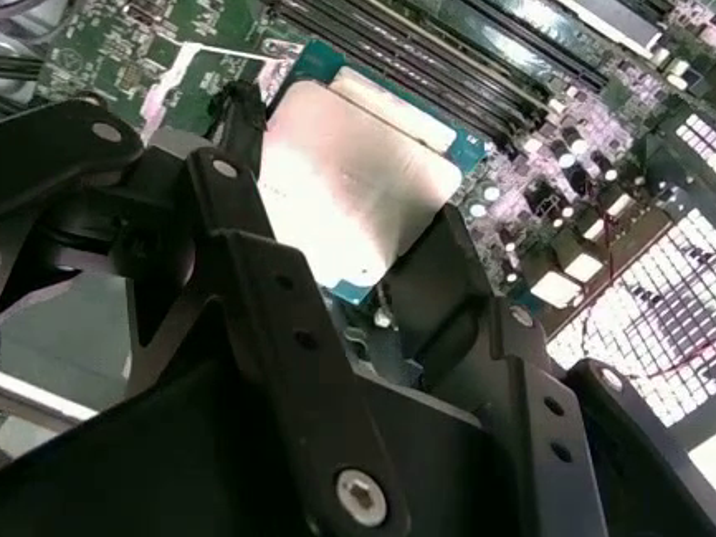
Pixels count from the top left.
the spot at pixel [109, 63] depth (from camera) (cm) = 31.3
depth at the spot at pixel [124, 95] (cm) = 32.3
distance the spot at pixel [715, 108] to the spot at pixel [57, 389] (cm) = 30.0
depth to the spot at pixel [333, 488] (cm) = 6.5
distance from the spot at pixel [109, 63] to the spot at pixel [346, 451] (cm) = 29.9
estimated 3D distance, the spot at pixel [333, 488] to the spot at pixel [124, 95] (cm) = 30.5
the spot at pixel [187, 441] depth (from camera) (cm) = 7.1
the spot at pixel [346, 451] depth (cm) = 7.0
